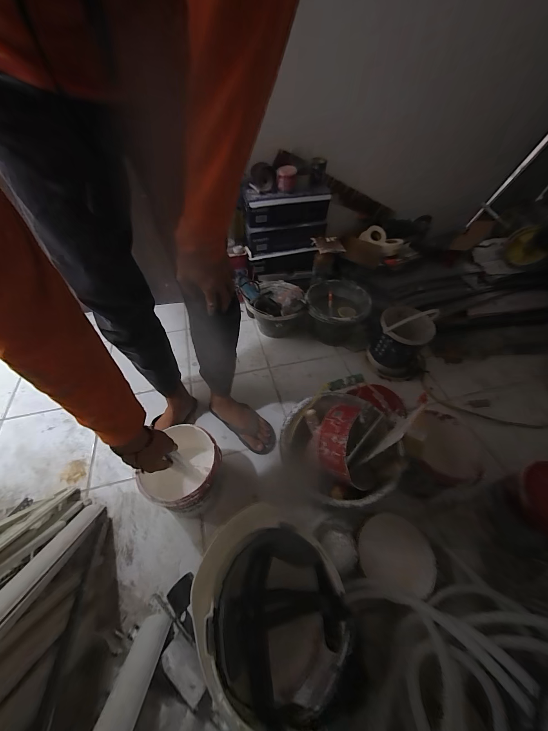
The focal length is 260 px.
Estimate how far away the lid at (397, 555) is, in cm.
61.0
